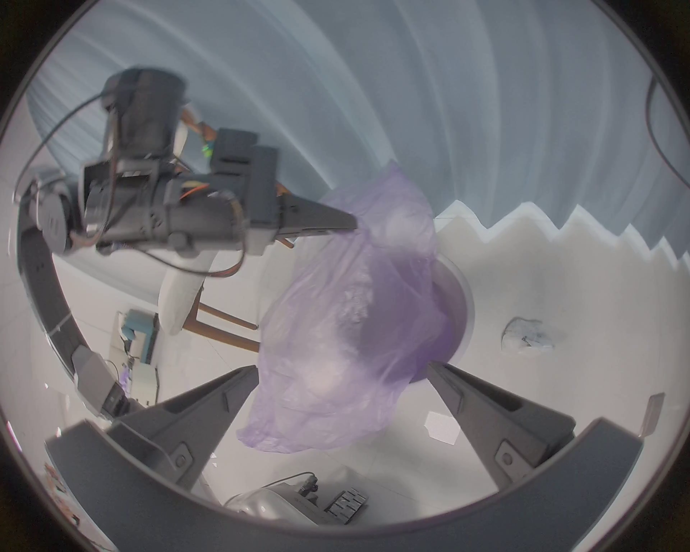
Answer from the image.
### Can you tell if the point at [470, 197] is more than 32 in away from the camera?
no

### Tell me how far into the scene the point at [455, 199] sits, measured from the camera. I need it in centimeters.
44.6 cm

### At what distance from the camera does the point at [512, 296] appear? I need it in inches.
13.7 in

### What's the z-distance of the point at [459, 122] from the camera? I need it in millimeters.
252 mm

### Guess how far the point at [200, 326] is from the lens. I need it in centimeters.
32.7 cm

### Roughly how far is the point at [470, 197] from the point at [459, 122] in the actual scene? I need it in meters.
0.209 m

